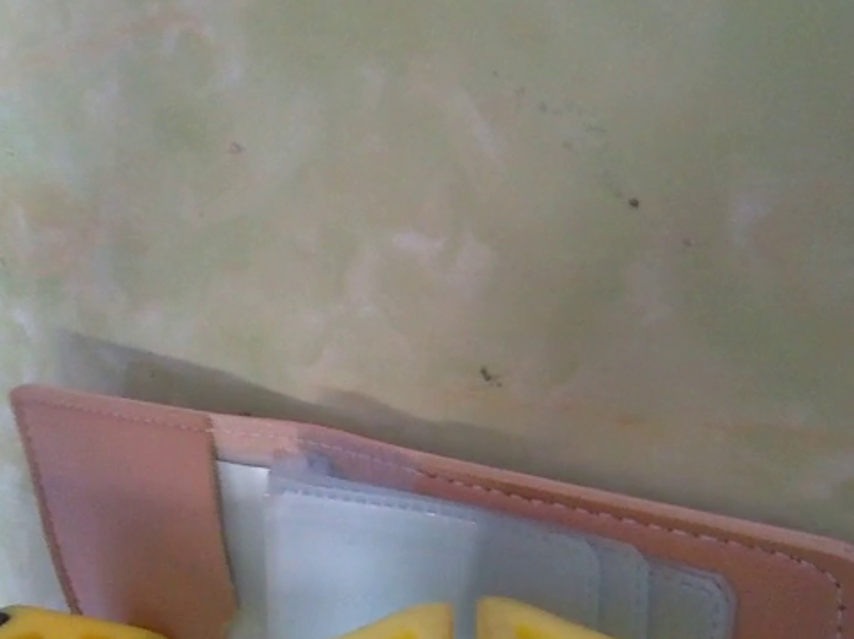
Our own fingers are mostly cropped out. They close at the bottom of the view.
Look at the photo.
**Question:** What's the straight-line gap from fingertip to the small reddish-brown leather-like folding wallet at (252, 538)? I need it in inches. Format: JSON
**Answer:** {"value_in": 2}

